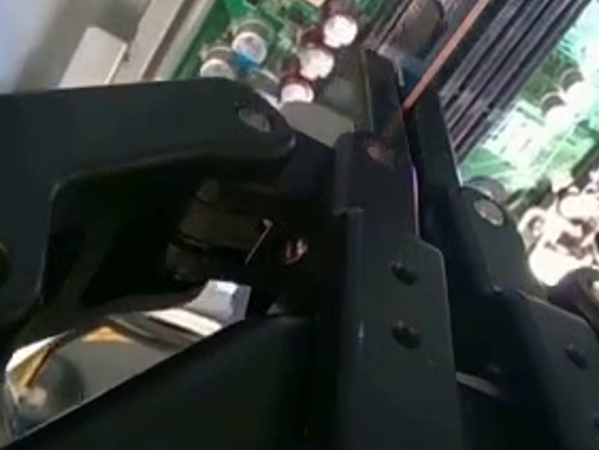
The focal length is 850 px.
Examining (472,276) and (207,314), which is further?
(207,314)

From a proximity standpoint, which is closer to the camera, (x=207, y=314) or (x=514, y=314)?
(x=514, y=314)

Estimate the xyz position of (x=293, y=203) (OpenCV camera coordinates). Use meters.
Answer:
(-0.001, -0.003, 0.111)

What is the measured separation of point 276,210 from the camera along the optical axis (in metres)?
0.110

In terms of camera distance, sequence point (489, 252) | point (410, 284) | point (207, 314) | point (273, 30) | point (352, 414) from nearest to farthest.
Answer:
point (352, 414), point (410, 284), point (489, 252), point (273, 30), point (207, 314)

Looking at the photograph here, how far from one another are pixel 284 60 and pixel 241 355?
11.0 cm

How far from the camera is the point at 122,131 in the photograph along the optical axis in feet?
0.311

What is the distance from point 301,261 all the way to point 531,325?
0.095ft

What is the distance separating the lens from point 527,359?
0.090m

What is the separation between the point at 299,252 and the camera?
0.107m

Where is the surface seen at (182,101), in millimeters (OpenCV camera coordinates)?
(-15, -16, 106)

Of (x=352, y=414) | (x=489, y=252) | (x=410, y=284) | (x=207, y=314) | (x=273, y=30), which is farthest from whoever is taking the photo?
(x=207, y=314)

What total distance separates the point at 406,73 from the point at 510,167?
0.184 feet

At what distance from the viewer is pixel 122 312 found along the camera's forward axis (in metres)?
0.105

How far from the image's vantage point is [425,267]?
0.096 m

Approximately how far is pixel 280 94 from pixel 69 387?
13.0cm

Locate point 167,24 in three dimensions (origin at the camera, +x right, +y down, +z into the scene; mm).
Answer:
(-31, -47, 195)

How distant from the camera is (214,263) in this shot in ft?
0.363

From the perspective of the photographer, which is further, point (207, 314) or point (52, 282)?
point (207, 314)

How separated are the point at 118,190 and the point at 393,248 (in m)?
0.031

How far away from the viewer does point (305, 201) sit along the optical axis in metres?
0.113

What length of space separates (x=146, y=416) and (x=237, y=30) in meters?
0.121

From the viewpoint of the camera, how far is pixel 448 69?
182mm
